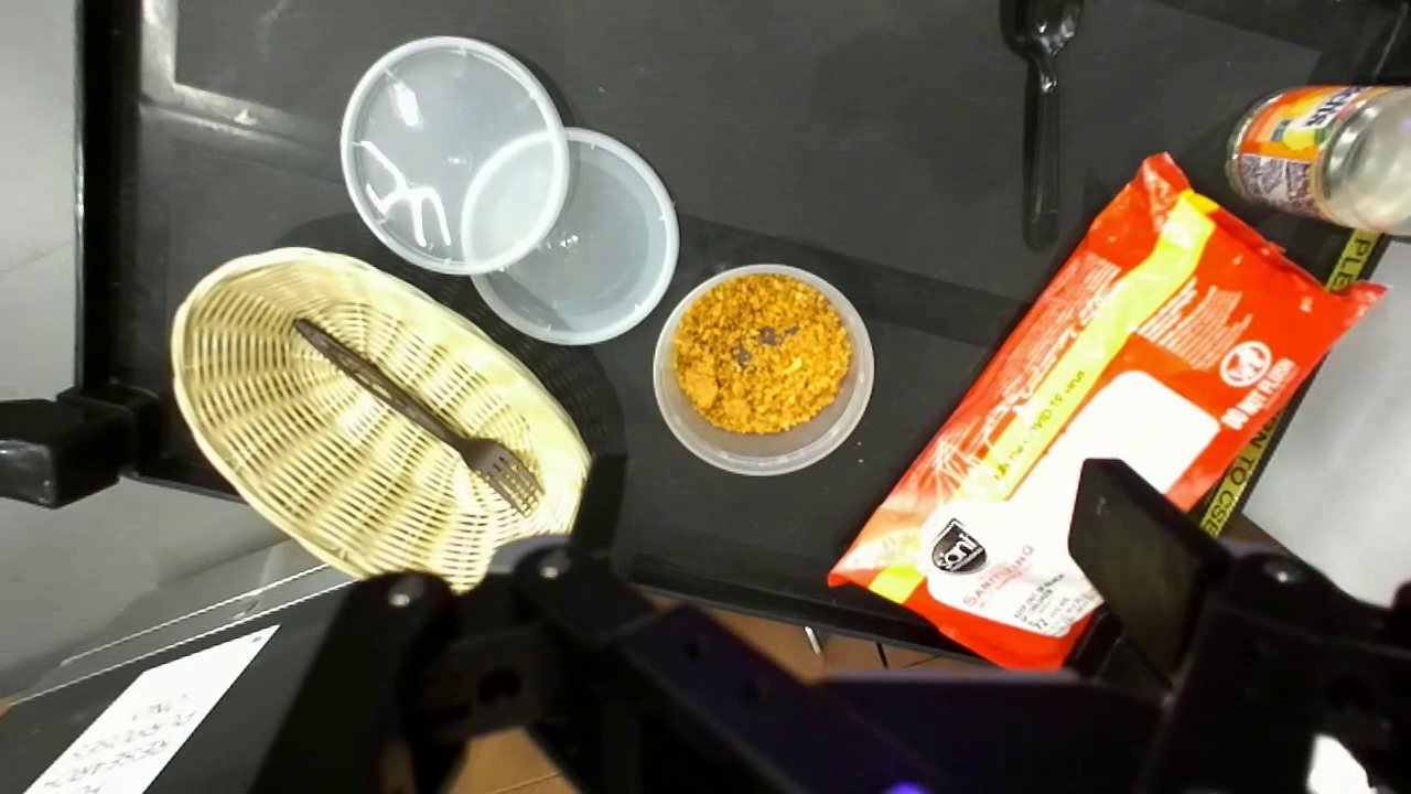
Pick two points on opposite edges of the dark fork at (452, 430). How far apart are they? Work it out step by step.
True span ≈ 15.4 cm
Edges: (326, 329), (533, 496)
Apparent span = √((533 - 326)² + (496 - 329)²) = 266 px
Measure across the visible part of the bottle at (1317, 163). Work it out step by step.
True span ≈ 6.4 cm
Edges: (1317, 87), (1317, 218)
Apparent span = 218 - 87 = 131 px
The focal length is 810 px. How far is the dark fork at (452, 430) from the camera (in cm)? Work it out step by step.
Distance from the camera = focal length × true span / apparent span = 810 × 15.4 / 266 = 46.9 cm
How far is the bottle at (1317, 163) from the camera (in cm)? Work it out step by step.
Distance from the camera = focal length × true span / apparent span = 810 × 6.4 / 131 = 39.6 cm
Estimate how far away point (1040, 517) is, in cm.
44.5
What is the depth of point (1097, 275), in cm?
42.0
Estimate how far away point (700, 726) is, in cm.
8.0
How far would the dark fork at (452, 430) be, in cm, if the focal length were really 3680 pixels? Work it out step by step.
Distance from the camera = focal length × true span / apparent span = 3680 × 15.4 / 266 = 213.1 cm
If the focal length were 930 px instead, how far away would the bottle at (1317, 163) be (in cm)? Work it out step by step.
Distance from the camera = focal length × true span / apparent span = 930 × 6.4 / 131 = 45.4 cm
